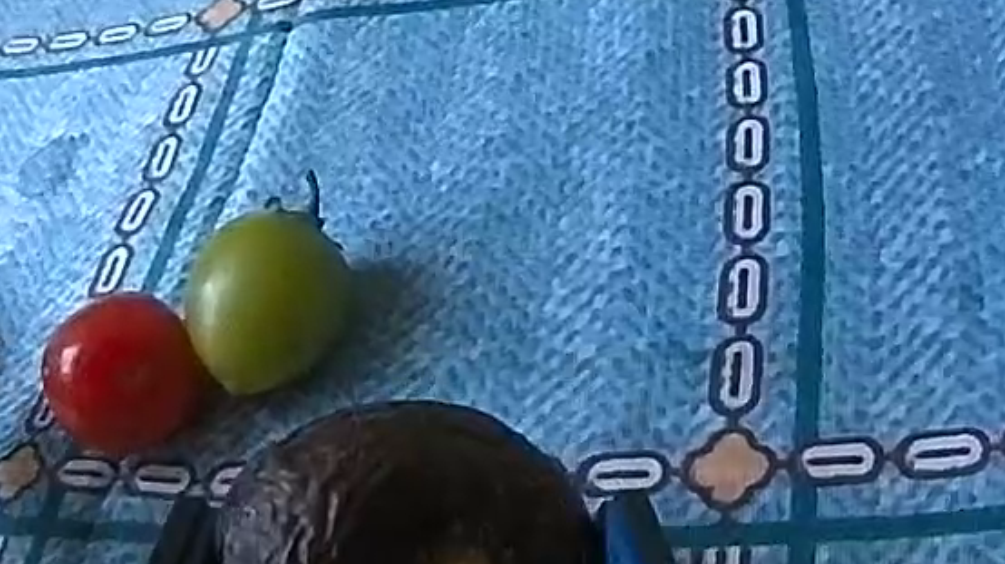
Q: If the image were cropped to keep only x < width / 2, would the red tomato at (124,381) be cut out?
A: no
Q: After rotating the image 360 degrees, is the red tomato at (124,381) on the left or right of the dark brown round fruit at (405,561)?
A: left
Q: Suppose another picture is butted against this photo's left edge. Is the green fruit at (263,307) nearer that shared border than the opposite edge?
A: yes
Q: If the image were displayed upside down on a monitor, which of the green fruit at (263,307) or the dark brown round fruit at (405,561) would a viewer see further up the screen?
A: the dark brown round fruit
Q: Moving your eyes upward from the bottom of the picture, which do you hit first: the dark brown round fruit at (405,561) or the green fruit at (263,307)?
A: the dark brown round fruit
